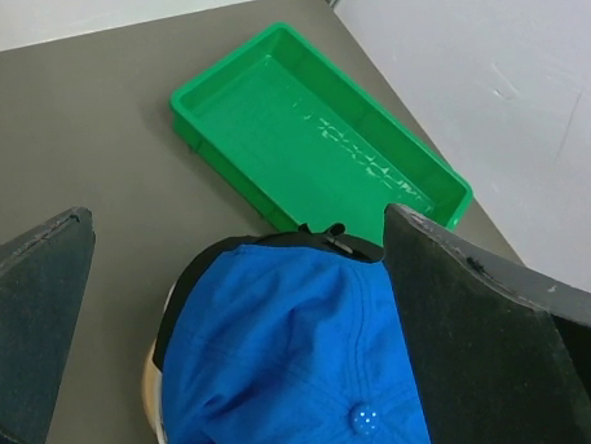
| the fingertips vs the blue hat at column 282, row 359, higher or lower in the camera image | higher |
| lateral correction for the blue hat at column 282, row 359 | right |
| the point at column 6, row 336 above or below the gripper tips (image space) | below |
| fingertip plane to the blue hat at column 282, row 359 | 0.5 in |
